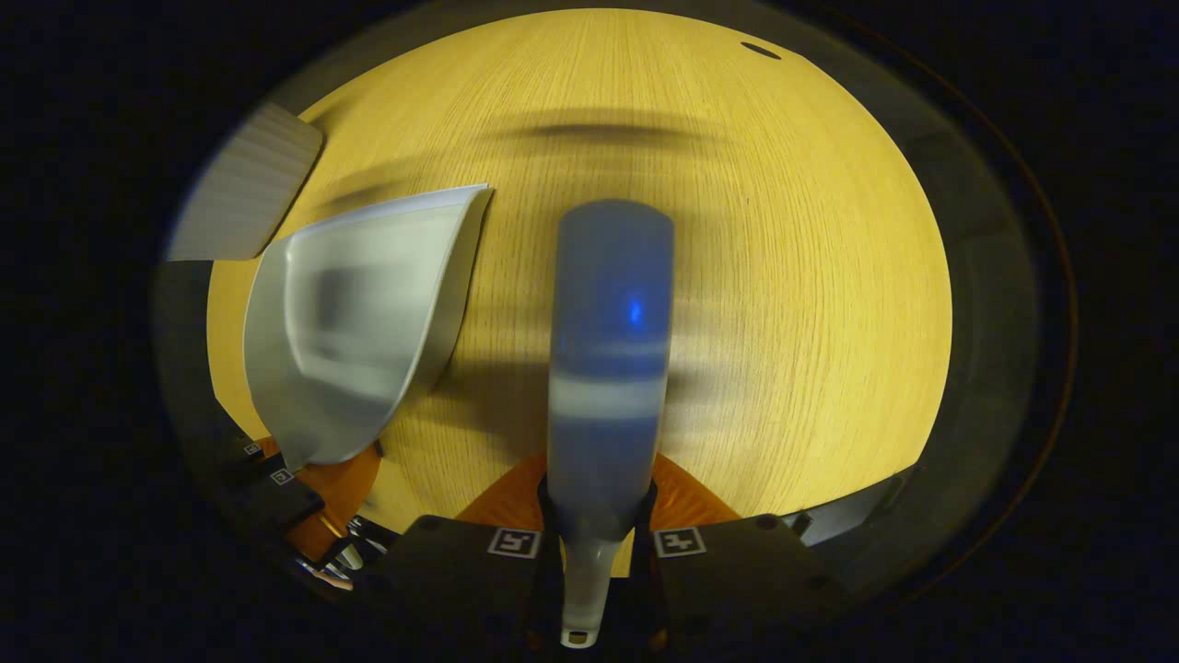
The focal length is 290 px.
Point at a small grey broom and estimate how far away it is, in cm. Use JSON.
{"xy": [608, 359], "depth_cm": 7.9}
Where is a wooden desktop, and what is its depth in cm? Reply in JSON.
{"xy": [793, 277], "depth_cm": 12.2}
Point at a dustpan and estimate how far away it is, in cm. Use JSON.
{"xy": [354, 322], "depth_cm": 13.8}
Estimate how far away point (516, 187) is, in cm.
12.6
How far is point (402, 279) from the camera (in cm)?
13.4
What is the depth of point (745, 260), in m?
0.123
